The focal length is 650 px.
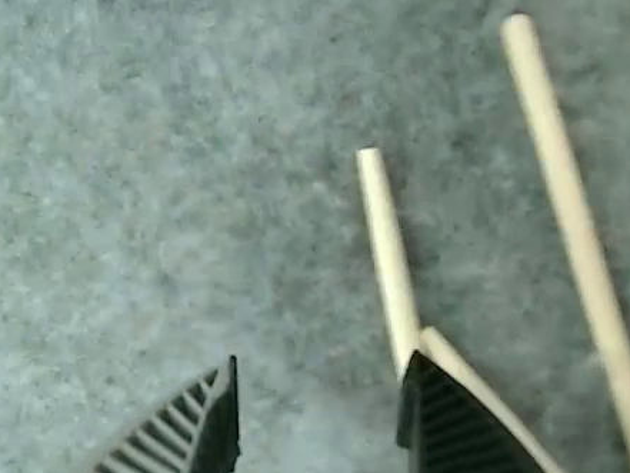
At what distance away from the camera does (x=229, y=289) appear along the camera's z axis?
0.15m

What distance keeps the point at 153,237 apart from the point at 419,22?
79 mm

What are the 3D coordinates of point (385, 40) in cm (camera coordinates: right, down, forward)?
(1.6, -4.4, 15.0)

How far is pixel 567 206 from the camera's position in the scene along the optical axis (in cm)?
14.2

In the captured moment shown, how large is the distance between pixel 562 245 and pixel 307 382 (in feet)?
0.21

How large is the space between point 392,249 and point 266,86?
4.8 centimetres

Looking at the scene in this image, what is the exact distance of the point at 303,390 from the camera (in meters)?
0.15

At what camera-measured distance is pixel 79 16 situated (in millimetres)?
158

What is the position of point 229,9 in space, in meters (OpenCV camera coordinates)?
(-0.020, -0.053, 0.154)

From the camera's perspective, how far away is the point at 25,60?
15.9cm

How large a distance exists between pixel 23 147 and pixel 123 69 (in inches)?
1.26

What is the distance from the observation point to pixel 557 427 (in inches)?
5.76

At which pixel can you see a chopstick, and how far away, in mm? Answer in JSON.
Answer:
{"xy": [385, 247], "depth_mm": 145}

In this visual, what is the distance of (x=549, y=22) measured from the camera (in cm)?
14.6

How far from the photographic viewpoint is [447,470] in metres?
0.10
